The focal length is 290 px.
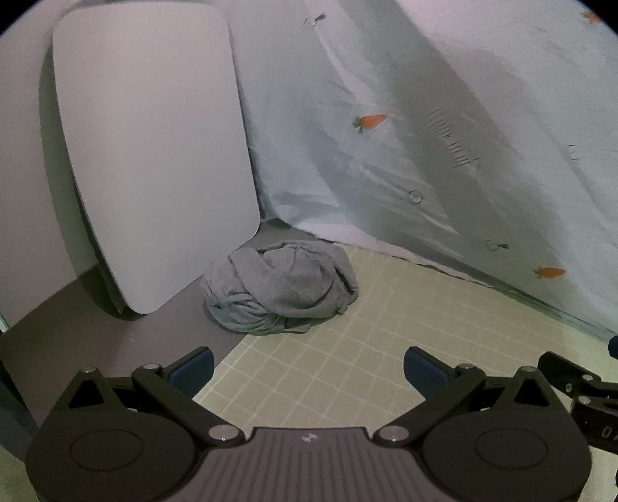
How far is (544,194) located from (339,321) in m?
0.435

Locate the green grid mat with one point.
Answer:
(386, 340)

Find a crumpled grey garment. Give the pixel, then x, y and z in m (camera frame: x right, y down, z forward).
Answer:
(280, 286), at (-0.049, 0.014, 0.435)

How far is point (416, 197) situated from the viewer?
1.767 feet

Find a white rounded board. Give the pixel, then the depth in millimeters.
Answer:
(150, 155), 396 millimeters

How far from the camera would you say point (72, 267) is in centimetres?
45.9

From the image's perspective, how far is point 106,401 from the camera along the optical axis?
63 mm

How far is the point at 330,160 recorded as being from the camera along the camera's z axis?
58.6 centimetres

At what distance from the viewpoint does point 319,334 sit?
0.443 m

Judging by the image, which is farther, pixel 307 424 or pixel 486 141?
pixel 486 141

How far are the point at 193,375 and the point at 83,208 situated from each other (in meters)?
0.394

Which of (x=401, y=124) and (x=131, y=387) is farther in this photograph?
(x=401, y=124)

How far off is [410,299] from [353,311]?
11.6 cm

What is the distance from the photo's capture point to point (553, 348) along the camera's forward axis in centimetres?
40.3

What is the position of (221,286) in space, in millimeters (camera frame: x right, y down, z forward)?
(-140, 14, 433)

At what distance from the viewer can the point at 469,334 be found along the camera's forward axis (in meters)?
0.440

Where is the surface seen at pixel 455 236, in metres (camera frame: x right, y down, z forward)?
(0.289, -0.083, 0.534)

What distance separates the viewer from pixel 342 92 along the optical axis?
1.606 feet

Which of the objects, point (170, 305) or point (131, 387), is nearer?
point (131, 387)

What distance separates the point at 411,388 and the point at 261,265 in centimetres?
29.3
